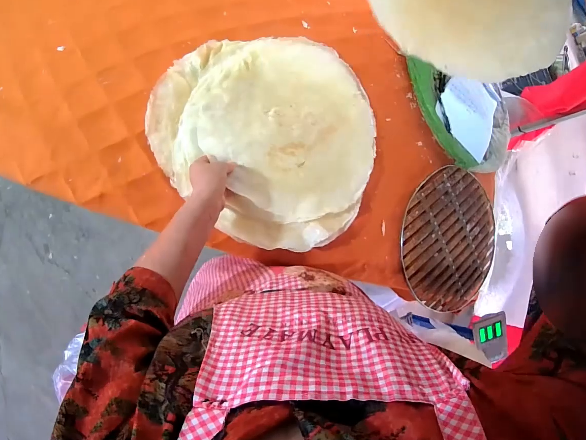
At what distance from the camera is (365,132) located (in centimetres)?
66.6

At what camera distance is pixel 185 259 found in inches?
16.24

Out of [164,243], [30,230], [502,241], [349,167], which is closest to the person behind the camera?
[164,243]

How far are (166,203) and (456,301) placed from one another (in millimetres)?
789

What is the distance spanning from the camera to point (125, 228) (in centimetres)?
119.7

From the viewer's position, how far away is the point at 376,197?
0.691 metres

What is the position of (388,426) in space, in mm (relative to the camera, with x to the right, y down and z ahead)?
(69, 145, 176)

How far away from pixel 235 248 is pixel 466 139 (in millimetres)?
704

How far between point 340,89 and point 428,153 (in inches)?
12.03

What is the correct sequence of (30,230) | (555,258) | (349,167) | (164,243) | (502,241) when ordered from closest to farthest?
(555,258) → (164,243) → (349,167) → (30,230) → (502,241)

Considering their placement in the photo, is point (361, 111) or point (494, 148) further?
point (494, 148)

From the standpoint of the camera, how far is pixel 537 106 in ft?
4.492

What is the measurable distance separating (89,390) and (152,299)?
0.150 m

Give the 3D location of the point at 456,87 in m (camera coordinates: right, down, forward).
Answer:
(0.501, -0.381, 0.782)

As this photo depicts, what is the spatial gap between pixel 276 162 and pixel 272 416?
18.46 inches

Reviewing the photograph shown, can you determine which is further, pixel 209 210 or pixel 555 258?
pixel 209 210

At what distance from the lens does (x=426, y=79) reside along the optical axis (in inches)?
29.01

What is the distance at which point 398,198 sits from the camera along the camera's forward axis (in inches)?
28.15

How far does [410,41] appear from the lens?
46.2 cm

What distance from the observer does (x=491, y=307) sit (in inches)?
73.21

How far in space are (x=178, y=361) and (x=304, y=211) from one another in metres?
0.378

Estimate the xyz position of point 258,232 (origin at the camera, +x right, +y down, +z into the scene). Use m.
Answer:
(-0.062, 0.023, 0.556)

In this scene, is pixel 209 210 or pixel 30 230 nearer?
pixel 209 210
